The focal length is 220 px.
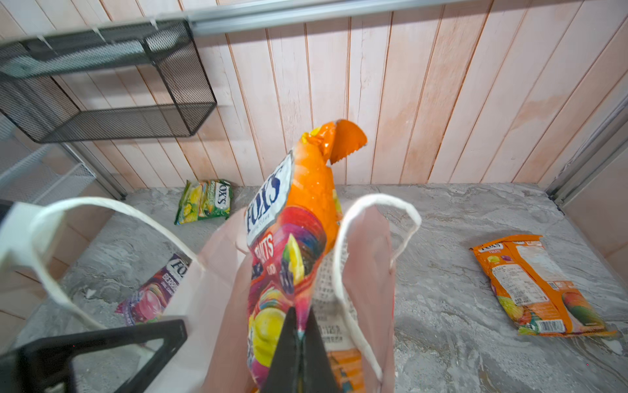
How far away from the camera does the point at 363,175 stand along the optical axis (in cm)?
56.5

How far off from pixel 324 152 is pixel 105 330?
0.534ft

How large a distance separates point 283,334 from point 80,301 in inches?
25.00

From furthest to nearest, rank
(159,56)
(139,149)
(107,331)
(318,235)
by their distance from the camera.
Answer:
(139,149) → (159,56) → (107,331) → (318,235)

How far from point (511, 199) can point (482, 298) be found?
0.837 ft

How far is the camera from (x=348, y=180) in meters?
0.583

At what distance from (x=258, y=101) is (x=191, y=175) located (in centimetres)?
31.2

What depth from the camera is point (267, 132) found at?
1.694ft

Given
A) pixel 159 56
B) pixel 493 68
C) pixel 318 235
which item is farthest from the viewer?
pixel 493 68

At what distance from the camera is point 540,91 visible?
39.5cm

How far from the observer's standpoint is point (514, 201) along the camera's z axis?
1.609ft

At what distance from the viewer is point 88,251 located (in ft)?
1.827

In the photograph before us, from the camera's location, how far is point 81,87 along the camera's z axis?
490 mm

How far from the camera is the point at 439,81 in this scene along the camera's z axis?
40.5 cm

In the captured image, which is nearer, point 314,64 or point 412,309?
point 412,309

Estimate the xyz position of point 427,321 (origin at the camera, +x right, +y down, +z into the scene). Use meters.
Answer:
(0.216, 0.201, 0.365)

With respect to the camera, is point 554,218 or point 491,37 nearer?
point 491,37

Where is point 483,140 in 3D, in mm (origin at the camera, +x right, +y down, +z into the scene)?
(397, -104, 467)

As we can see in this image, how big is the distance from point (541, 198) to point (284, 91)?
0.609 metres

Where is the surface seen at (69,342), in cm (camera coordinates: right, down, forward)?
(-12.2, 7.5, 11.6)

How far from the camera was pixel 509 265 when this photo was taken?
374 millimetres

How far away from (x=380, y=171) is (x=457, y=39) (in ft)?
0.894

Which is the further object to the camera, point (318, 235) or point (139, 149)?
point (139, 149)
